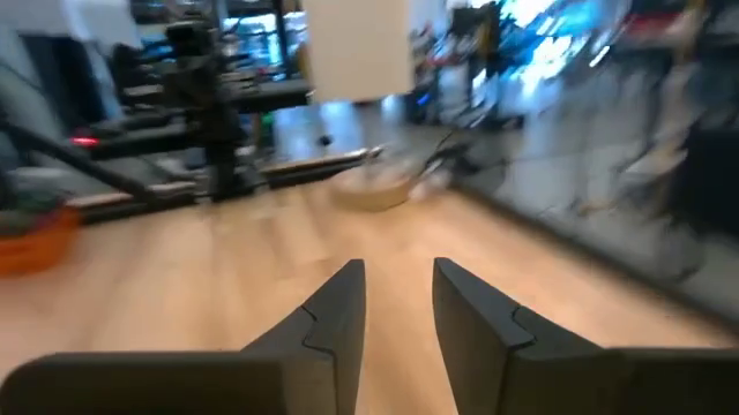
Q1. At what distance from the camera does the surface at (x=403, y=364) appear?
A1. Seen from the camera, the surface at (x=403, y=364) lies at a depth of 30.5cm.

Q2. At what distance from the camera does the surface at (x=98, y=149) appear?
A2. Seen from the camera, the surface at (x=98, y=149) lies at a depth of 108.6cm.

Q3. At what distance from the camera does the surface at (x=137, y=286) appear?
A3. Seen from the camera, the surface at (x=137, y=286) lies at a depth of 44.3cm.

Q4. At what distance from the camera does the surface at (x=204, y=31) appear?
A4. Seen from the camera, the surface at (x=204, y=31) lies at a depth of 52.1cm.

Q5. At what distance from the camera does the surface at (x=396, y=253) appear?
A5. Seen from the camera, the surface at (x=396, y=253) lies at a depth of 47.1cm.

